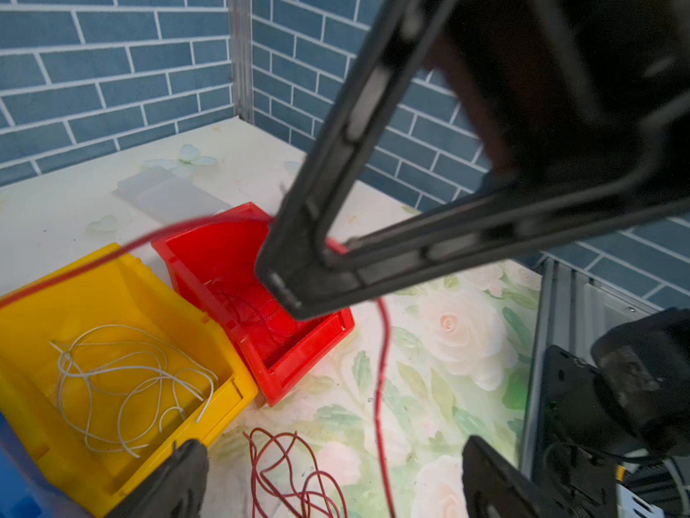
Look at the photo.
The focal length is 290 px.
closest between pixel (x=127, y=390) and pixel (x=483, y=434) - pixel (x=483, y=434)
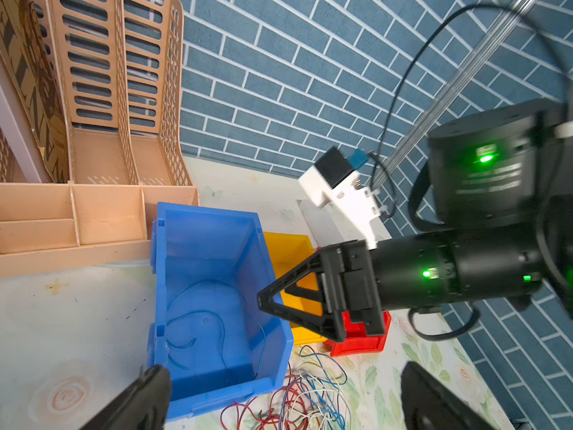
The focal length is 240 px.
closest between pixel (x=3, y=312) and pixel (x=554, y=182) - pixel (x=554, y=182)
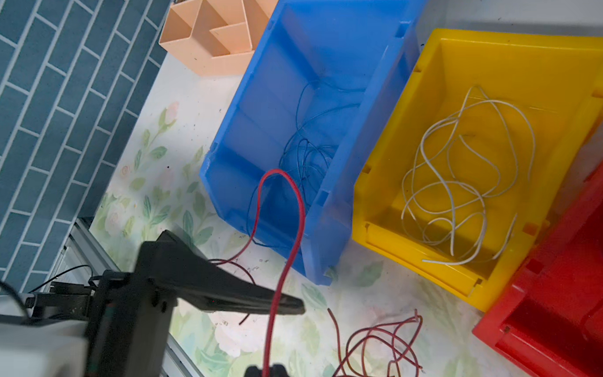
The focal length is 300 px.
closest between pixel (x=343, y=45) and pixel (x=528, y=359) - pixel (x=528, y=359)
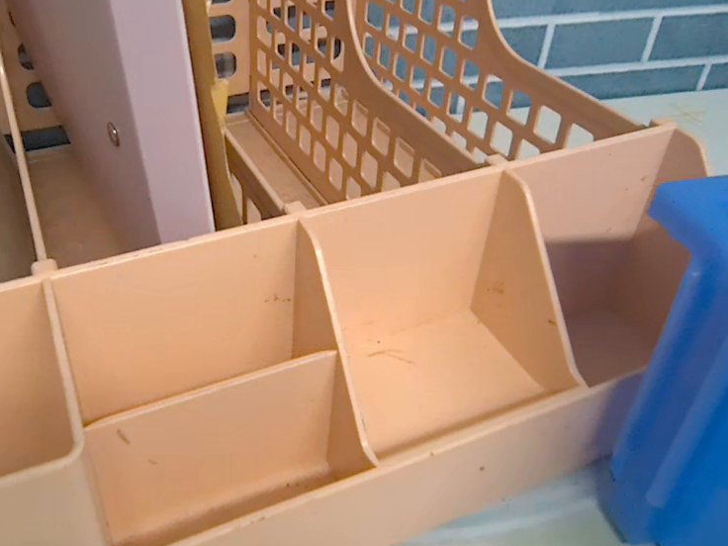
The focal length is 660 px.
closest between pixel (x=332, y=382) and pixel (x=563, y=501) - pixel (x=332, y=382)
